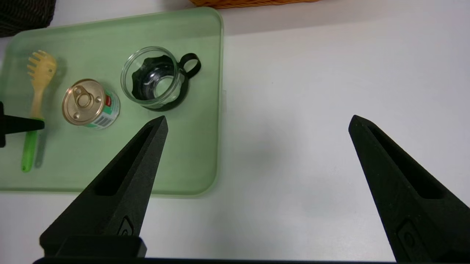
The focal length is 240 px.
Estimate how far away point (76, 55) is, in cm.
38.3
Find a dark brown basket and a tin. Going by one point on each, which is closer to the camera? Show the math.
Dark brown basket: pixel (26, 15), depth ≈ 37.4 cm
Tin: pixel (90, 102), depth ≈ 31.6 cm
Depths: 31.6 < 37.4
Closer: tin
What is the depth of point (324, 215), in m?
0.265
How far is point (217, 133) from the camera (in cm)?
30.9
